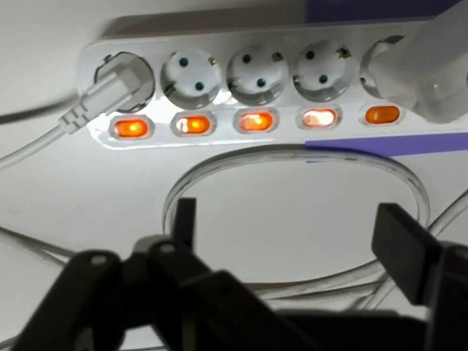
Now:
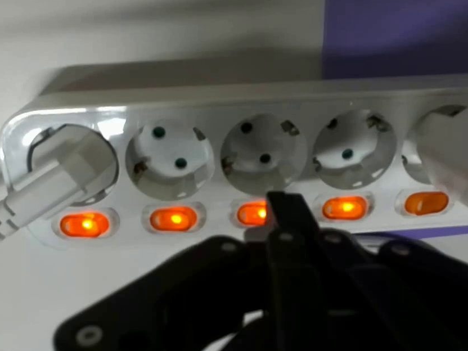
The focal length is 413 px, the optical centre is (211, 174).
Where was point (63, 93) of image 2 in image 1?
[117, 35]
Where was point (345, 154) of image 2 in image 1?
[322, 80]
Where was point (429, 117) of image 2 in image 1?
[378, 45]
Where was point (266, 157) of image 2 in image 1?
[262, 81]
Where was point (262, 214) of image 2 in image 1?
[258, 122]
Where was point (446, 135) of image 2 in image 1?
[387, 56]
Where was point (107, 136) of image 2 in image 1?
[147, 61]
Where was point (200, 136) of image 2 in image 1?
[212, 62]
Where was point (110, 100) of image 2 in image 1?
[151, 35]
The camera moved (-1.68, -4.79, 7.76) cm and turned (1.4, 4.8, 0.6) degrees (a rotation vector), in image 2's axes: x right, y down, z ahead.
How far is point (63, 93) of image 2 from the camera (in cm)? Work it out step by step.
In image 1: (117, 35)
Lens distortion: small
Without the rotation = (117, 35) rotated by (-1.4, -4.8, -0.6) degrees = (79, 44)
Parallax in y = 44 - 93 = -49 px
Pixels from centre = 44 - 174 = -130 px
Depth = (focal length × move down - pixels from centre × move ahead) / parallax = (413 × (-4.79) - (-130) × 7.76) / (-49) = (-1978.27 - (-1008.8)) / (-49) = -969.47 / (-49) = 19.8 cm
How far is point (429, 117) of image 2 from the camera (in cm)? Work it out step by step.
In image 1: (378, 45)
Lens distortion: small
Without the rotation = (378, 45) rotated by (-1.4, -4.8, -0.6) degrees = (337, 58)
Parallax in x = 337 - 429 = -92 px
Pixels from centre = 337 - 211 = 126 px
Depth = (focal length × move right - pixels from centre × move ahead) / parallax = (413 × (-1.68) - 126 × 7.76) / (-92) = (-693.84 - 977.76) / (-92) = -1671.6 / (-92) = 18.2 cm
